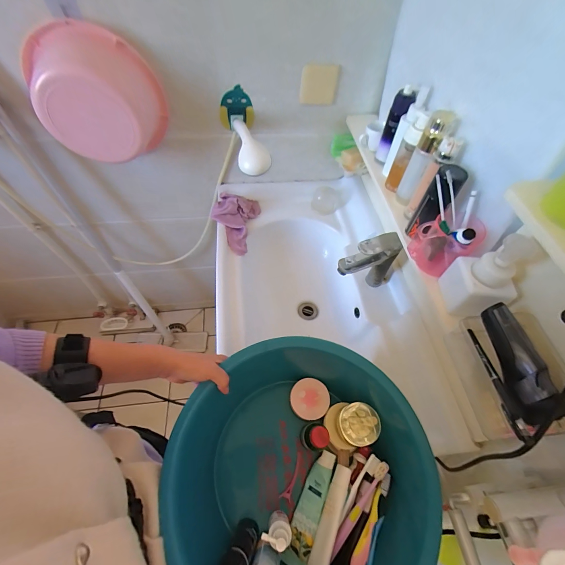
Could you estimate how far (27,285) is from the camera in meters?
1.289

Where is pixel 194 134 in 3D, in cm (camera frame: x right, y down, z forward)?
(-26.1, -43.8, 82.9)

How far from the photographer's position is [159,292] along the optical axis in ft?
4.894

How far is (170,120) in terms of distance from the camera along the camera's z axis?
0.759 metres

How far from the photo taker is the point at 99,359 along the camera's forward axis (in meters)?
0.381

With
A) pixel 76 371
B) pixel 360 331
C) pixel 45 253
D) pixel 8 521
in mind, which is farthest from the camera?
pixel 45 253

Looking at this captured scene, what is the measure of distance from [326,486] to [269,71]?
944 mm

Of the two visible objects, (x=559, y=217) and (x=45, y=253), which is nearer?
(x=559, y=217)

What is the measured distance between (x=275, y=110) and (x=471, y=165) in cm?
71.4

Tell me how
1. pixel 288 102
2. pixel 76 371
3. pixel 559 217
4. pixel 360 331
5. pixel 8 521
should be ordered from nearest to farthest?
pixel 8 521, pixel 559 217, pixel 76 371, pixel 360 331, pixel 288 102

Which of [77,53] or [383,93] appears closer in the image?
[77,53]

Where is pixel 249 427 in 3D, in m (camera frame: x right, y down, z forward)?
(-0.064, 0.279, 0.541)

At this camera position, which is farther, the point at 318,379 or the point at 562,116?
the point at 318,379

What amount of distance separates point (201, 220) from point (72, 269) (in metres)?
0.658

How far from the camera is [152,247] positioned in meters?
1.193

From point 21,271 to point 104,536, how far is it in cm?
139.9

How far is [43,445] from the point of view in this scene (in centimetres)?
22.2

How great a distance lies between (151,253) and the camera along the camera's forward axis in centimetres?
122.3

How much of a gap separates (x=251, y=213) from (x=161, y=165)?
12.40 inches

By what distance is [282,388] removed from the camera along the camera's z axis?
1.833 feet

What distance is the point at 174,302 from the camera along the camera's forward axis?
1.588 meters

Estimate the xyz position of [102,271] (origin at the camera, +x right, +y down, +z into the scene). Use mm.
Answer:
(-819, -48, 1277)

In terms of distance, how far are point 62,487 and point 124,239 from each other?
1.075 m
